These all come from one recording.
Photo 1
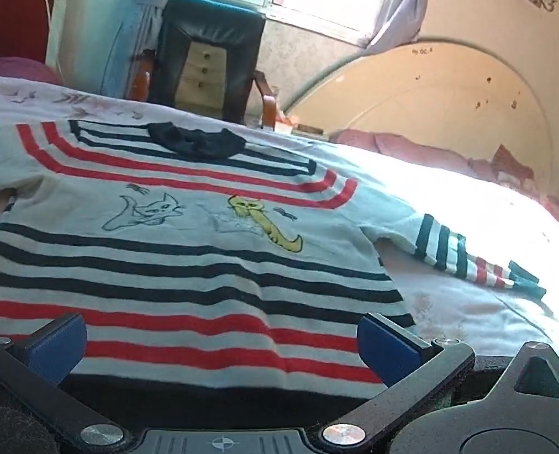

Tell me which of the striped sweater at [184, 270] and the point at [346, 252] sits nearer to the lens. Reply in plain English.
It looks like the striped sweater at [184, 270] is nearer.
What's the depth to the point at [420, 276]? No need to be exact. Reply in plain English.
It's about 20 inches away.
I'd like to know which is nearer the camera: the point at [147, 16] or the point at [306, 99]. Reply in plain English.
That's the point at [147, 16].
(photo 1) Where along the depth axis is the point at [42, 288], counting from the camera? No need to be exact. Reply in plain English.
Estimated at 12 inches.
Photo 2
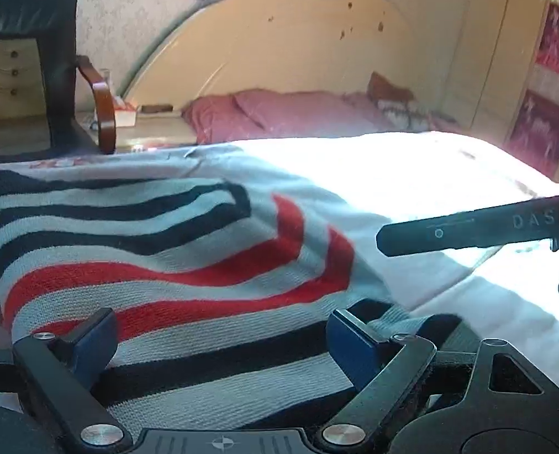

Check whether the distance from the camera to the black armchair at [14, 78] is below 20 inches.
No
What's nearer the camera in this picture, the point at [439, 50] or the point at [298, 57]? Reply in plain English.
That's the point at [298, 57].
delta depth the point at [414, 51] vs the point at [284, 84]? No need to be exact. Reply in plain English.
That's about 16 inches.
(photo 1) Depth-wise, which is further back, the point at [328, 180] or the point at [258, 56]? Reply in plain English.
Probably the point at [258, 56].
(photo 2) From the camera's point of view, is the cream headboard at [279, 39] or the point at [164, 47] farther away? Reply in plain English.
The cream headboard at [279, 39] is further.
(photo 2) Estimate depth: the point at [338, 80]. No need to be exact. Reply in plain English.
Roughly 80 inches.
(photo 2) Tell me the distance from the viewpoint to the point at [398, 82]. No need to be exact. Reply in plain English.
Somewhere near 92 inches.
